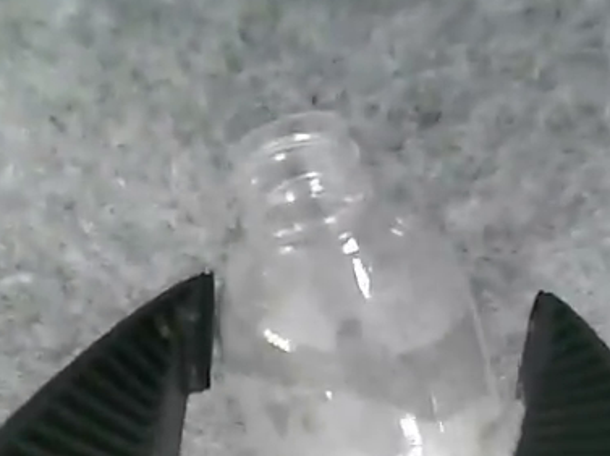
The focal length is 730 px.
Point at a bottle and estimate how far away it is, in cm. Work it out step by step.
Pixel: (360, 379)
Endpoints: (234, 397), (474, 313)
Apparent size = √((474 − 234)² + (397 − 313)²) = 254 px
True size ≈ 4.9 cm
Distance = focal length × true size ÷ apparent size = 730 × 4.9 ÷ 254 = 14.1 cm
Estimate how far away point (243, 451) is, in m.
0.15
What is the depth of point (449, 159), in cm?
13.0
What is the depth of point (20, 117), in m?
0.13
